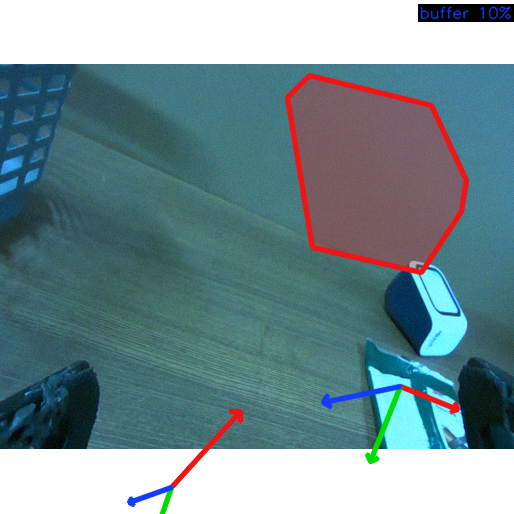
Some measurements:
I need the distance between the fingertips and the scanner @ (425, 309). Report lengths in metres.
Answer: About 0.433 m
